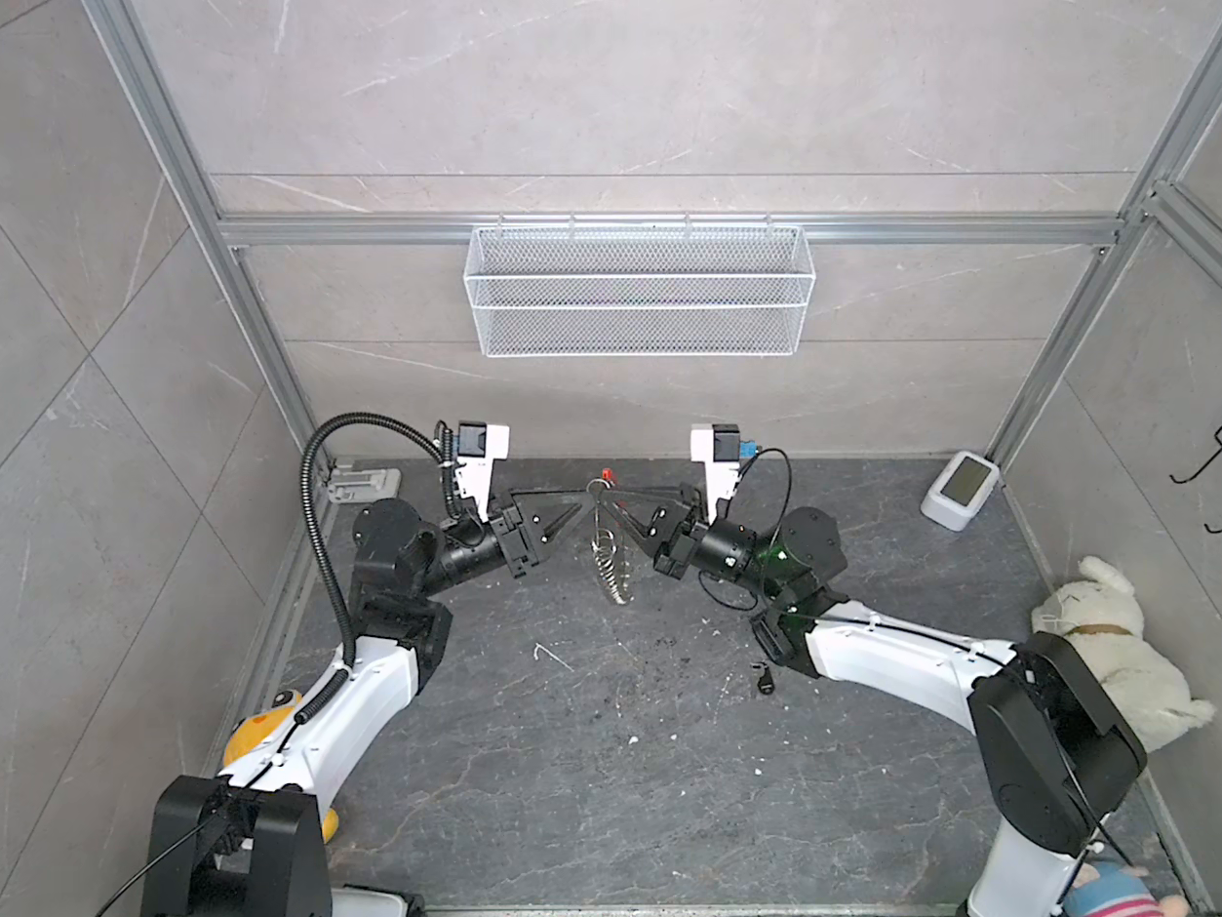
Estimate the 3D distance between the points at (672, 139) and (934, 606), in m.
0.743
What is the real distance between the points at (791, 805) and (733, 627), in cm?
25.5
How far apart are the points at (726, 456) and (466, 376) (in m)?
0.613
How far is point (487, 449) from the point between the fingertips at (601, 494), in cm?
11.9
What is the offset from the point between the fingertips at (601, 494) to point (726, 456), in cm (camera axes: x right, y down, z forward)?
11.8, -3.4, -3.1
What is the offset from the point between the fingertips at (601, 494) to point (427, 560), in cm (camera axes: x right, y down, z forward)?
-15.1, 6.1, -6.7
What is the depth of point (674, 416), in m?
1.196
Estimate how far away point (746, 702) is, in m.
0.947
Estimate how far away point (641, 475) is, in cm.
121.7
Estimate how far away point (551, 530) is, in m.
0.717
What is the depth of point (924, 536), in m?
1.136
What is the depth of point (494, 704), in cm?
94.5
